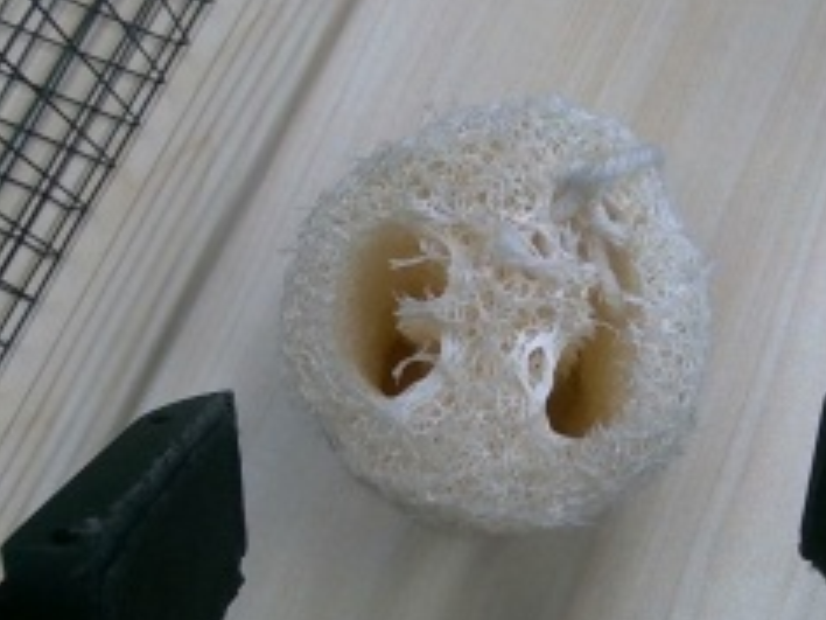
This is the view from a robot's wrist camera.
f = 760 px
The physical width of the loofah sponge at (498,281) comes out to 57 millimeters.
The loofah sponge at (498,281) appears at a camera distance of 106 millimeters.
